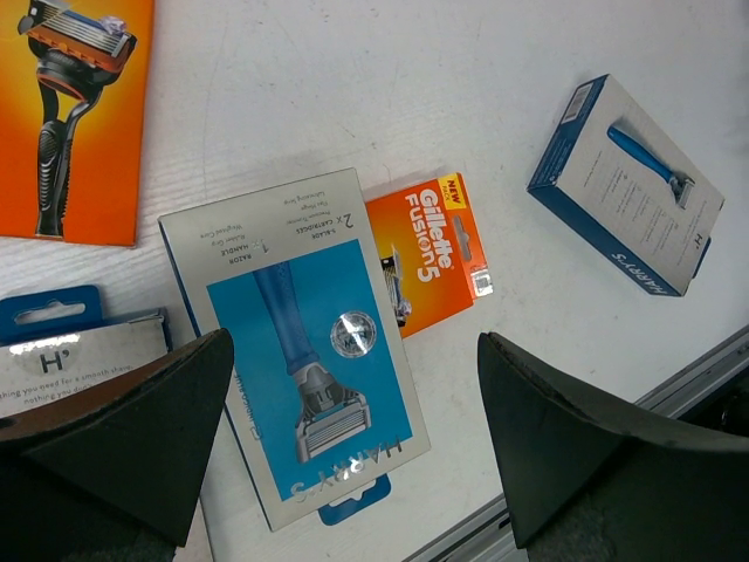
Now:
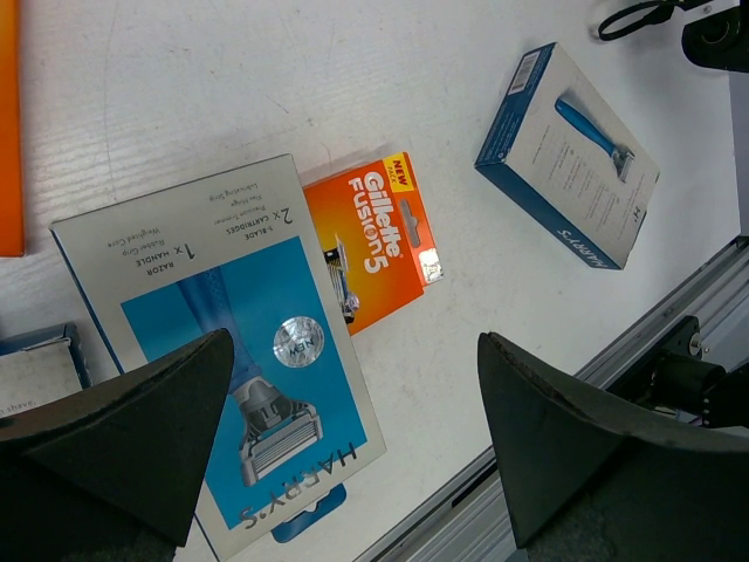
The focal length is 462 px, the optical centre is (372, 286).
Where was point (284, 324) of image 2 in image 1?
[342, 317]
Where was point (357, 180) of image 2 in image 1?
[413, 196]
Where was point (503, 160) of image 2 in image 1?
[554, 183]
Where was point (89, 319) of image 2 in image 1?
[179, 300]
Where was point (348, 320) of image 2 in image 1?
[400, 323]
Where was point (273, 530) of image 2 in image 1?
[320, 510]
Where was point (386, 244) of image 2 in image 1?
[439, 255]
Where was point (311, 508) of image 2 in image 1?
[357, 497]
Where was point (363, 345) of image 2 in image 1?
[414, 351]
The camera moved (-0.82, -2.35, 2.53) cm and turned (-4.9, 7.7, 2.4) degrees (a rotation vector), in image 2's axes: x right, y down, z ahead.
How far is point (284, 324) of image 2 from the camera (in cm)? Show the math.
Match in image 1: (342, 317)
Lens distortion: small
Without the rotation = (342, 317) rotated by (4.9, -7.7, -2.4) degrees = (279, 280)
Disparity in y = 280 - 324 = -44 px
Pixels from centre = 280 - 286 = -6 px
Depth = (focal length · move down - pixels from centre · move ahead) / disparity = (462 · (-2.35) - (-6) · 2.53) / (-44) = (-1085.7 - (-15.18)) / (-44) = -1070.52 / (-44) = 24.3 cm
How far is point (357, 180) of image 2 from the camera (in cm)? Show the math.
Match in image 1: (413, 196)
Lens distortion: small
Without the rotation = (413, 196) rotated by (4.9, -7.7, -2.4) degrees = (346, 154)
Disparity in y = 154 - 180 = -26 px
Pixels from centre = 154 - 286 = -132 px
Depth = (focal length · move down - pixels from centre · move ahead) / disparity = (462 · (-2.35) - (-132) · 2.53) / (-26) = (-1085.7 - (-333.96)) / (-26) = -751.74 / (-26) = 28.9 cm
